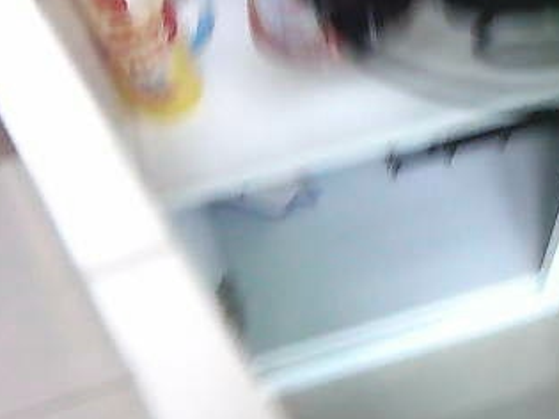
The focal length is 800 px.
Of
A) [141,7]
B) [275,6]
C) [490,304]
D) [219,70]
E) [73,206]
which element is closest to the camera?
[73,206]

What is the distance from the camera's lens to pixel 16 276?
1.254m

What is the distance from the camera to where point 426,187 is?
3.770 ft

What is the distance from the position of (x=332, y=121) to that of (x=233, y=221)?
19.29 inches

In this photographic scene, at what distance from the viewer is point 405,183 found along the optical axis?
115.9 centimetres

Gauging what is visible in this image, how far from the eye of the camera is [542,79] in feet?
2.283

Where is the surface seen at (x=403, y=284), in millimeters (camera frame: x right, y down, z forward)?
(168, 103, 1080)

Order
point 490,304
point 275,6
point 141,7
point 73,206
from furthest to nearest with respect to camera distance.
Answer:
point 490,304 > point 141,7 > point 275,6 > point 73,206

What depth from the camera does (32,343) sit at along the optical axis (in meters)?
1.191

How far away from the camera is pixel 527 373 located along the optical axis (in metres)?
1.057

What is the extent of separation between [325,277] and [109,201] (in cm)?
95.1

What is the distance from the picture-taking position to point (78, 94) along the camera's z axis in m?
0.179

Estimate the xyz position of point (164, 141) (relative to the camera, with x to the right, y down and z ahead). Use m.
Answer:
(-0.101, -0.060, 0.725)

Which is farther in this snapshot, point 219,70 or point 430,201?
point 430,201

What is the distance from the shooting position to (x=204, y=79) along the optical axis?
756 mm

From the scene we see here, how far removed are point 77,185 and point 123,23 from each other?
45.8 centimetres

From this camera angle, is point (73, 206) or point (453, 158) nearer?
point (73, 206)

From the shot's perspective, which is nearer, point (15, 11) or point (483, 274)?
point (15, 11)

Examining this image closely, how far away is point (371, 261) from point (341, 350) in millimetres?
129

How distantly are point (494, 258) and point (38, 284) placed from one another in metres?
0.667

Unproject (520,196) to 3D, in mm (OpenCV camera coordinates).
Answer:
(342, -19, 1112)

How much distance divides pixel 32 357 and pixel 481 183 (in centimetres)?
67.9

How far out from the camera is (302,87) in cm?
73.4
